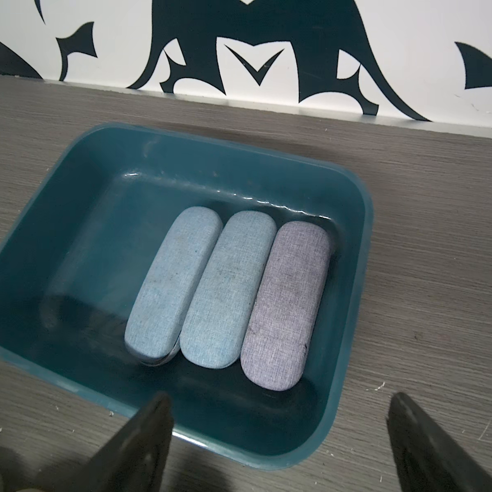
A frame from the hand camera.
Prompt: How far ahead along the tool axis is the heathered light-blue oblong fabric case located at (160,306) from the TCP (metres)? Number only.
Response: 0.154

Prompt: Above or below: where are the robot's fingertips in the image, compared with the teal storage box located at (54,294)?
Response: below

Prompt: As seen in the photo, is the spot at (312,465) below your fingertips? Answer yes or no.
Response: yes

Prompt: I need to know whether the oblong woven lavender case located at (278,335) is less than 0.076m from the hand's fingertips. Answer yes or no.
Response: no

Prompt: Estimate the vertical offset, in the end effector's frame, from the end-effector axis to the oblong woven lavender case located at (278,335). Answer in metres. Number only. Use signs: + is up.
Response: -0.087

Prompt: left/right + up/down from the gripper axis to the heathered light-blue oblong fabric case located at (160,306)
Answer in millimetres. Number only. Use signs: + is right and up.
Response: -123, -80

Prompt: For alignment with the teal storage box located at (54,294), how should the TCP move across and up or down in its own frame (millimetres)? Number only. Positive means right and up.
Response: -263, -96

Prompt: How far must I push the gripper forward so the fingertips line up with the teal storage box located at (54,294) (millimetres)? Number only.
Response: 193

